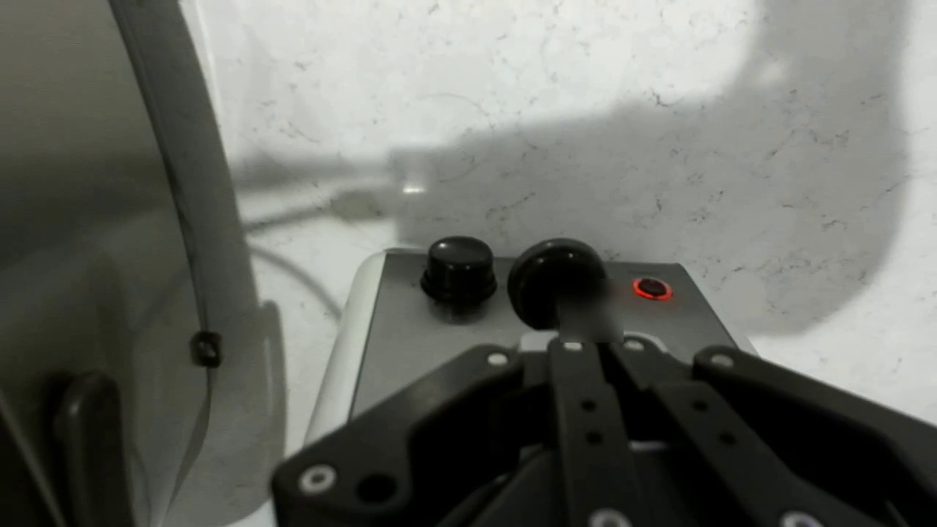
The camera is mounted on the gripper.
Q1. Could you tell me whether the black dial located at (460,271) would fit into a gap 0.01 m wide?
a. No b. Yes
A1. a. No

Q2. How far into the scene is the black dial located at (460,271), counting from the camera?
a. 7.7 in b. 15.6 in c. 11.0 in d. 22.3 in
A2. a. 7.7 in

